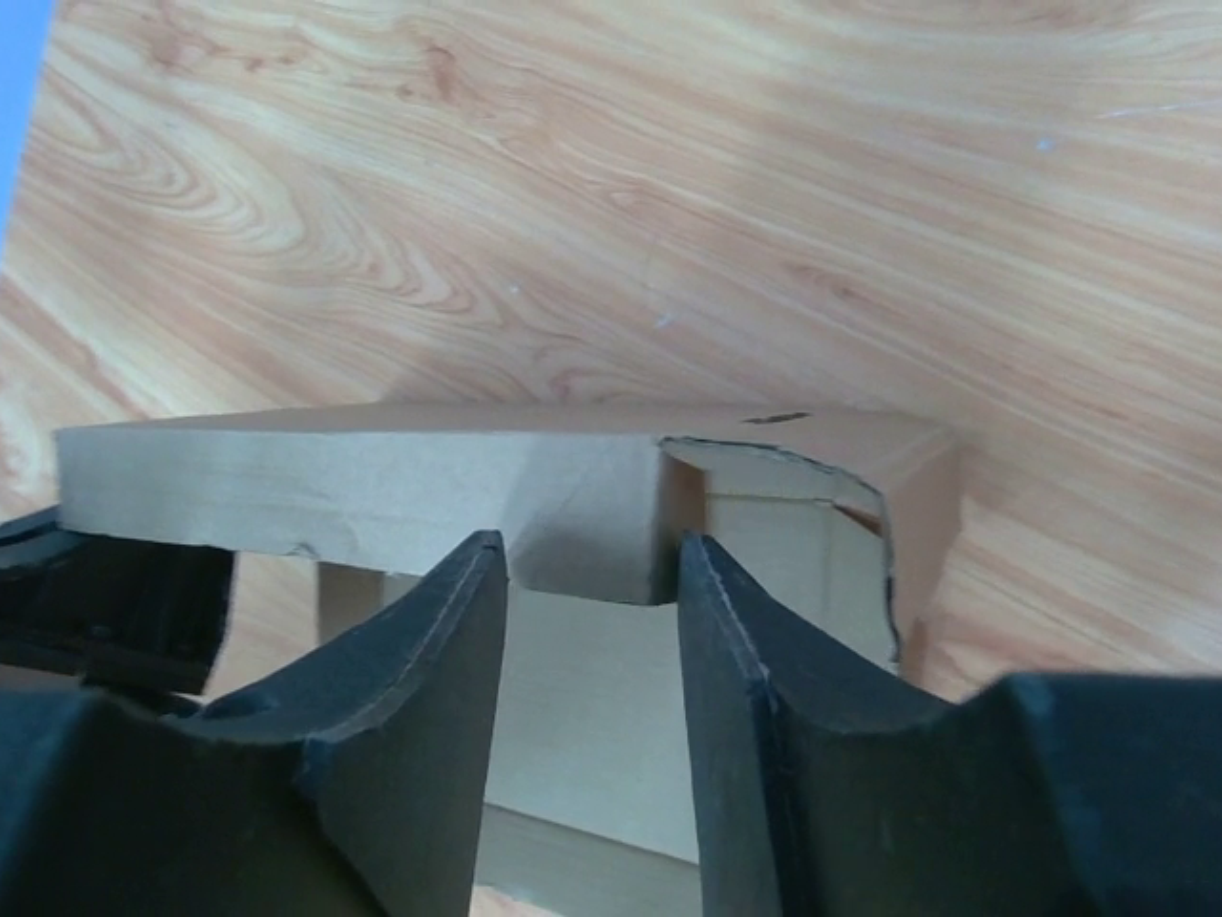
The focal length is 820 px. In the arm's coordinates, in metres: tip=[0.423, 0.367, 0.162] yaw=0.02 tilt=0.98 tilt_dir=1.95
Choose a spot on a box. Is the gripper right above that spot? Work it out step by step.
Box: pixel (352, 488)
Spot straight below the gripper: (563, 551)
Error right in the image ≈ -0.054 m
Error up in the image ≈ 0.012 m
Image right, in the arm's axes = (cos(yaw), sin(yaw)) = (cos(0.02), sin(0.02)) = (1.000, 0.020)
Image up, in the arm's axes = (-sin(yaw), cos(yaw)) = (-0.020, 1.000)
Move = error right * image right + error up * image up = -0.054 * (1.000, 0.020) + 0.012 * (-0.020, 1.000) = (-0.054, 0.011) m
Goal = tip + move = (0.423, 0.367) + (-0.054, 0.011) = (0.369, 0.378) m
Distance to move = sqrt((-0.054)^2 + 0.011^2) = 0.055 m
Lined up (within 0.02 m)? 0.055 >= 0.02, so no
